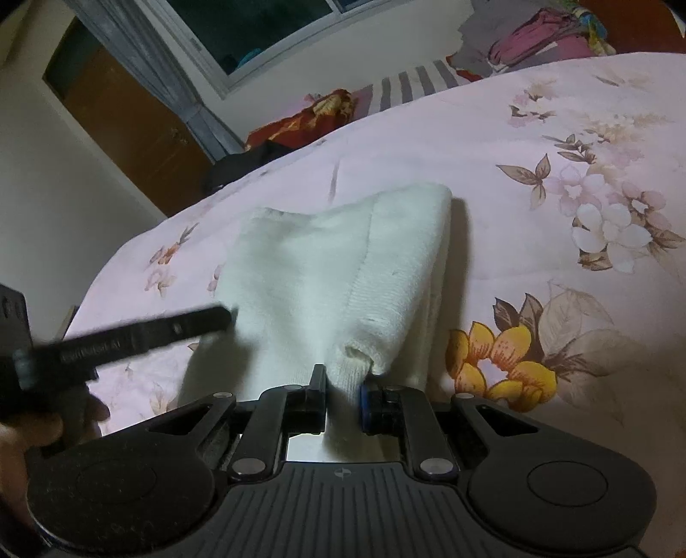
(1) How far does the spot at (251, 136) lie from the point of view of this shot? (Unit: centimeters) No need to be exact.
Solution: About 147 cm
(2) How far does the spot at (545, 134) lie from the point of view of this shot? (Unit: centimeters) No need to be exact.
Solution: About 23 cm
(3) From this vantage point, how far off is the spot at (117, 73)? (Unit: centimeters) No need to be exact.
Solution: About 137 cm
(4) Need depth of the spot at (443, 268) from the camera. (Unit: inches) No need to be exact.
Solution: About 7 in
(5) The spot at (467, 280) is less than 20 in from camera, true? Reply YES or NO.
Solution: YES
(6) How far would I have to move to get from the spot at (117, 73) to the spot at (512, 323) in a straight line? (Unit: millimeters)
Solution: About 2576 mm
